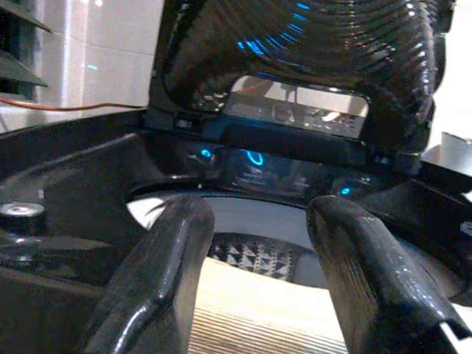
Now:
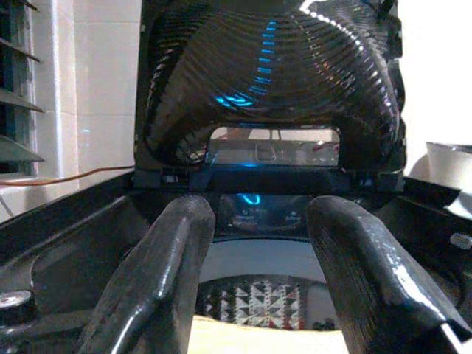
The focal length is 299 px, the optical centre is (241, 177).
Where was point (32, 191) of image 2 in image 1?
[32, 115]
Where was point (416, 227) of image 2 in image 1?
[425, 211]
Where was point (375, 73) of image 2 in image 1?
[420, 44]
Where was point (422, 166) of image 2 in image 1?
[432, 156]
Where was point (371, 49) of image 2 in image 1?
[421, 16]
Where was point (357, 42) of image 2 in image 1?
[409, 5]
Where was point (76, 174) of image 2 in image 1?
[79, 105]
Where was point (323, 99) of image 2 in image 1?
[359, 63]
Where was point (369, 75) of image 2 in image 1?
[412, 45]
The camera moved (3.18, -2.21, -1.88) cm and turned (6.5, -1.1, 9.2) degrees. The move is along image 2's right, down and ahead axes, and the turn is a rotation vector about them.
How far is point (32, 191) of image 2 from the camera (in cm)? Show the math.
Match in image 1: (32, 115)
Lens distortion: too large to triangulate
Estimated depth ≈ 78.5 cm
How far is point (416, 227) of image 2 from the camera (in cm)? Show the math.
Match in image 1: (425, 211)
Lens distortion: small
Without the rotation = (425, 211) rotated by (-6.5, 1.1, -9.2) degrees = (442, 215)
Disparity in x = 442 - 416 = 26 px
Pixels from centre = 442 - 241 = 201 px
Depth = (focal length × move right - pixels from centre × move ahead) / disparity = (299 × 3.18 - 201 × (-1.88)) / 26 = (950.82 - (-377.88)) / 26 = 1328.7 / 26 = 51.1 cm
